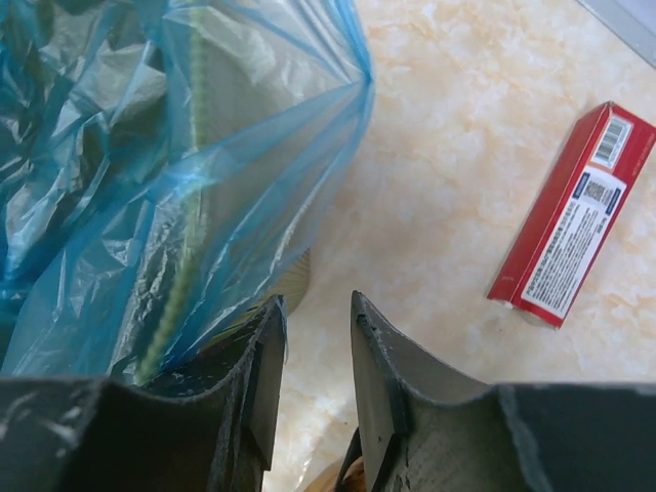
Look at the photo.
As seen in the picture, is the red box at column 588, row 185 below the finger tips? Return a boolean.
false
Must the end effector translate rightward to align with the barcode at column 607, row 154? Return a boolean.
true
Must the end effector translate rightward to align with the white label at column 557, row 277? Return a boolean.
true
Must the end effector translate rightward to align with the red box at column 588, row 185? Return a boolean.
true
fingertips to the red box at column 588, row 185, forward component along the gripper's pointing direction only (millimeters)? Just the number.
160
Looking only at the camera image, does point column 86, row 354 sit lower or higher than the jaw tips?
lower
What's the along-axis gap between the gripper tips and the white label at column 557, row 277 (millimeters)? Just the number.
99
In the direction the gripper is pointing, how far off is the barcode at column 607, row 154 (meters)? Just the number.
0.181
